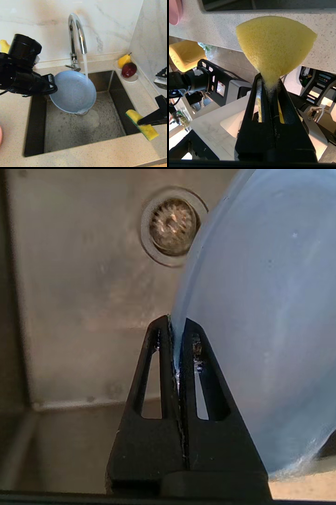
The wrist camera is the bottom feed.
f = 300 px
Input: The spot at pixel (43, 332): more than 28 cm from the lens or not?
(A) No
(B) Yes
Output: B
Input: Work out how far the drain near (173, 225) is from the camera's viewpoint.
(A) 46.7 cm
(B) 24.4 cm
(C) 12.7 cm
Output: A
Input: How far is the spot at pixel (27, 284) from me, looking through this camera?
(A) 42.1 cm
(B) 81.7 cm
(C) 11.2 cm
(D) 21.7 cm
Output: A
Input: How far would I have to move to get from the spot at pixel (94, 308) to the drain near (173, 225) in a straight line?
(A) 6.7 cm
(B) 28.4 cm
(C) 10.8 cm
(D) 17.5 cm
Output: D
Input: Can you tell how far the spot at pixel (31, 247) is from the camera?
(A) 71.5 cm
(B) 41.5 cm
Output: B
